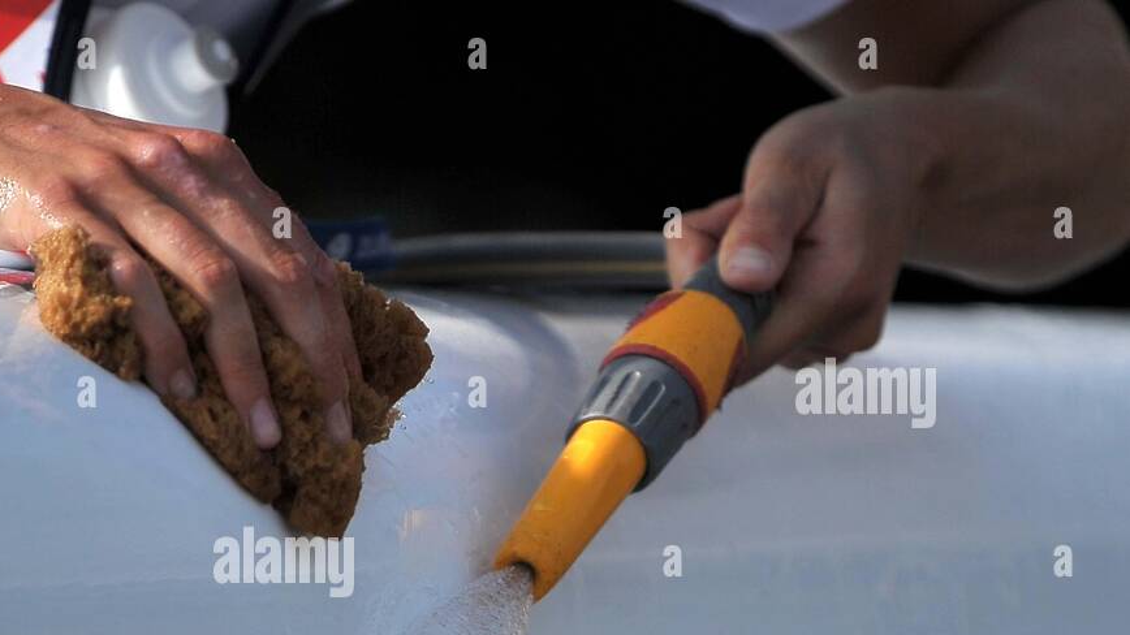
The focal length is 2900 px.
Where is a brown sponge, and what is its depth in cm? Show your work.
Pixel: (296, 394)
Edges: (39, 280), (380, 439)
Size in pixels = sqrt((380 - 39)^2 + (439 - 280)^2) = 376 px
Actual size: about 10.0 cm
Depth = focal length * actual size / size in pixels = 2900 * 10.0 / 376 = 77.1 cm
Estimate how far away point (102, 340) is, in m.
0.752
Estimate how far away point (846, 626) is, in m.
0.929
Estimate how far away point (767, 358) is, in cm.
94.8
